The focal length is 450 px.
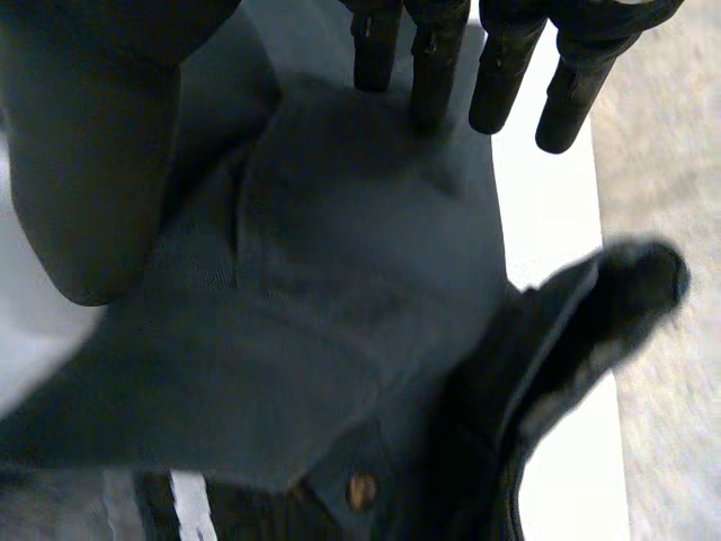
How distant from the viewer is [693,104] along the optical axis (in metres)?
0.606

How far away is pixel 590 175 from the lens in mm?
665

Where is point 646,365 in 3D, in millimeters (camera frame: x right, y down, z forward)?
(396, 135, 602)

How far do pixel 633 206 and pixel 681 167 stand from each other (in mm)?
75

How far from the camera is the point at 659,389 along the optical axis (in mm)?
587

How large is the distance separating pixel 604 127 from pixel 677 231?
0.639 feet

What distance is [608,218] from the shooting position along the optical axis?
2.170ft

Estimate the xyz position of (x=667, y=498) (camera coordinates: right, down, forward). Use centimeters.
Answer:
(40.0, 29.8, 56.5)

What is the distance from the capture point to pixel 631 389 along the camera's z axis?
0.610m

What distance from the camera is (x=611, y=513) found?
1.814 feet

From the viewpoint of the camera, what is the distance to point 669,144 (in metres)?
0.619

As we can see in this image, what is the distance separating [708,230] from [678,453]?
292 millimetres

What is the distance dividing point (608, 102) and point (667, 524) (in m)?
0.598

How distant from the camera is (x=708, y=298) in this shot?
1.855ft

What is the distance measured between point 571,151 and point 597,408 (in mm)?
349

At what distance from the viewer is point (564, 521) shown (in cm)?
47.6

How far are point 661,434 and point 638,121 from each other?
0.443 m

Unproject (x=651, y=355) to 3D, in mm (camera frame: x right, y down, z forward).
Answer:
(403, 121, 600)
